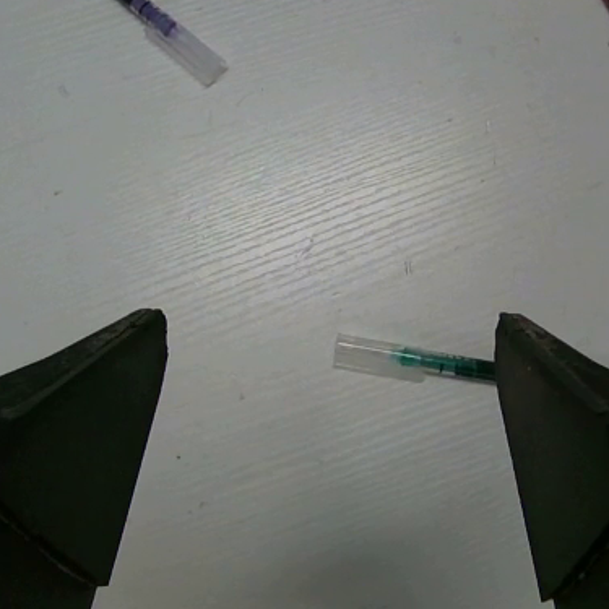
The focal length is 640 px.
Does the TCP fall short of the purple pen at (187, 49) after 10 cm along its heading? yep
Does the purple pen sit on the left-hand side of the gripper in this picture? yep
